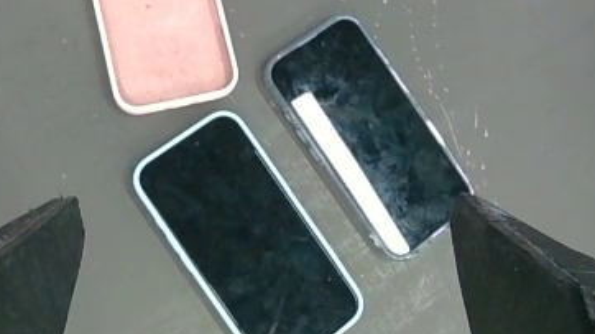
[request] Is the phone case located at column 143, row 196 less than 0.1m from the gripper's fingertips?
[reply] no
